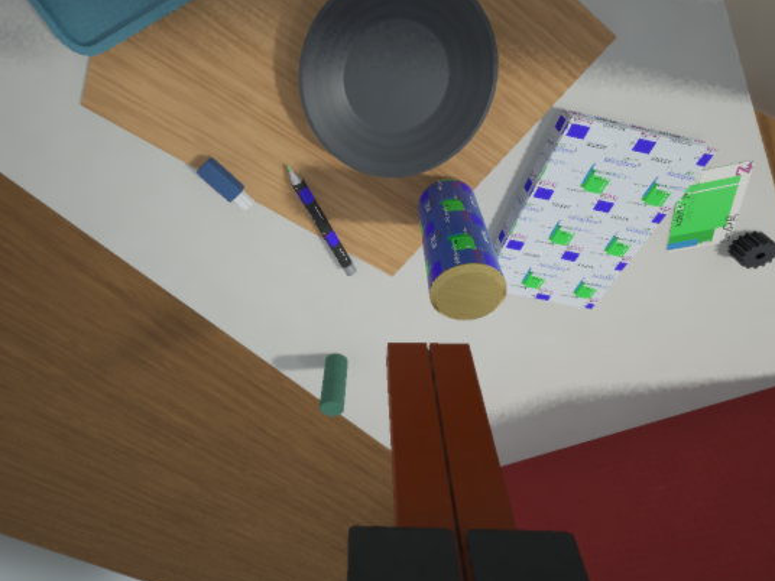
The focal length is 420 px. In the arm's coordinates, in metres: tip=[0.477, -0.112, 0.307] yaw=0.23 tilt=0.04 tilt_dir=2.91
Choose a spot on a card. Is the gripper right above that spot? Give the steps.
Card: pixel (709, 207)
Where the gripper would land: (399, 102)
Error right in the picture ≈ 0.288 m
Error up in the picture ≈ -0.092 m
Picture right, in the arm's axes = (cos(yaw), sin(yaw)) = (cos(0.23), sin(0.23)) = (0.974, 0.228)
Picture up, in the arm's axes = (-sin(yaw), cos(yaw)) = (-0.228, 0.974)
Move = error right × picture right + error up × picture up = 0.288 × (0.974, 0.228) + (-0.092) × (-0.228, 0.974) = (0.301, -0.024) m
New position = tip + move = (0.477, -0.112) + (0.301, -0.024) = (0.778, -0.136) m
Length of the move = √(0.301² + (-0.024)²) = 0.302 m
Lined up (within 0.02 m)? 0.302 ≥ 0.02, so no
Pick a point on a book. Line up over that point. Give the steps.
Book: pixel (592, 205)
Where the gripper would land: (399, 102)
Error right in the picture ≈ 0.174 m
Error up in the picture ≈ -0.084 m
Picture right, in the arm's axes = (cos(yaw), sin(yaw)) = (cos(0.23), sin(0.23)) = (0.974, 0.228)
Picture up, in the arm's axes = (-sin(yaw), cos(yaw)) = (-0.228, 0.974)
Move = error right × picture right + error up × picture up = 0.174 × (0.974, 0.228) + (-0.084) × (-0.228, 0.974) = (0.189, -0.042) m
New position = tip + move = (0.477, -0.112) + (0.189, -0.042) = (0.666, -0.154) m
Length of the move = √(0.189² + (-0.042)²) = 0.194 m
Already lined up (within 0.02 m)? 0.194 ≥ 0.02, so no
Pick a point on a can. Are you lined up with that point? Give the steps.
Can: pixel (459, 253)
Where the gripper would land: (399, 102)
Error right in the picture ≈ 0.041 m
Error up in the picture ≈ -0.067 m
Picture right, in the arm's axes = (cos(yaw), sin(yaw)) = (cos(0.23), sin(0.23)) = (0.974, 0.228)
Picture up, in the arm's axes = (-sin(yaw), cos(yaw)) = (-0.228, 0.974)
Move = error right × picture right + error up × picture up = 0.041 × (0.974, 0.228) + (-0.067) × (-0.228, 0.974) = (0.055, -0.056) m
New position = tip + move = (0.477, -0.112) + (0.055, -0.056) = (0.532, -0.168) m
Length of the move = √(0.055² + (-0.056)²) = 0.078 m
Lined up (within 0.02 m)? 0.078 ≥ 0.02, so no
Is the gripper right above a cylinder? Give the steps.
Cylinder: pixel (334, 385)
Where the gripper would land: (399, 102)
Error right in the picture ≈ -0.059 m
Error up in the picture ≈ -0.317 m
Picture right, in the arm's axes = (cos(yaw), sin(yaw)) = (cos(0.23), sin(0.23)) = (0.974, 0.228)
Picture up, in the arm's axes = (-sin(yaw), cos(yaw)) = (-0.228, 0.974)
Move = error right × picture right + error up × picture up = -0.059 × (0.974, 0.228) + (-0.317) × (-0.228, 0.974) = (0.015, -0.322) m
New position = tip + move = (0.477, -0.112) + (0.015, -0.322) = (0.492, -0.434) m
Length of the move = √(0.015² + (-0.322)²) = 0.322 m
Lined up (within 0.02 m)? 0.322 ≥ 0.02, so no
